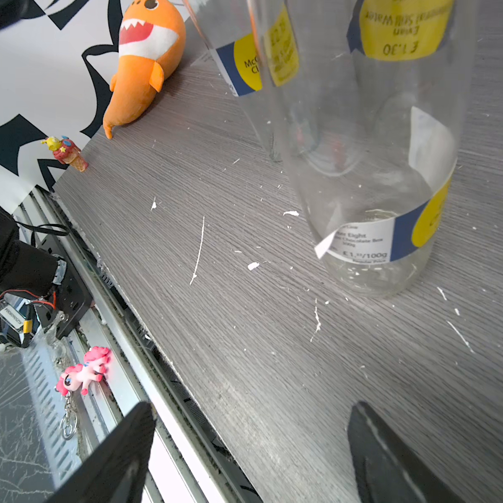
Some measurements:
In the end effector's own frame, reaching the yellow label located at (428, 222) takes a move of 7.9 centimeters to the right, 4.2 centimeters up and 6.1 centimeters forward.
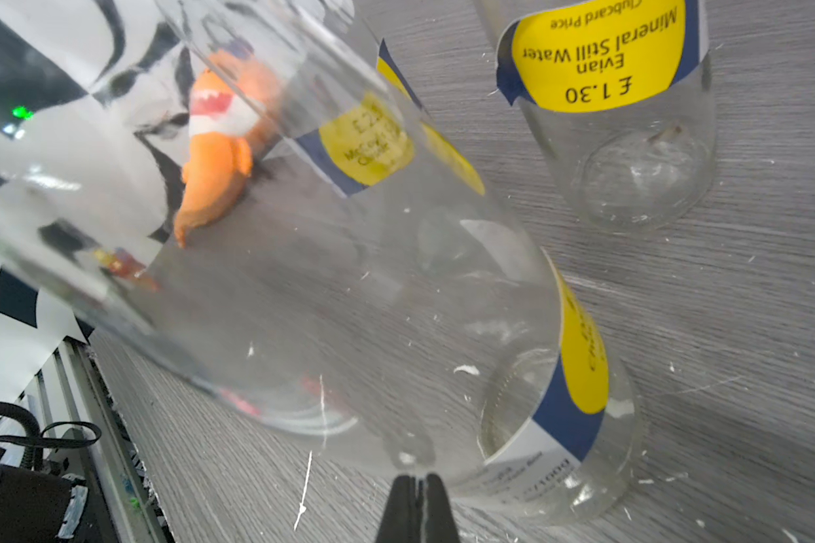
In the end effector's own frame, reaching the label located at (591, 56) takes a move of 5.1 centimeters to the right, 7.6 centimeters up and 8.2 centimeters forward.
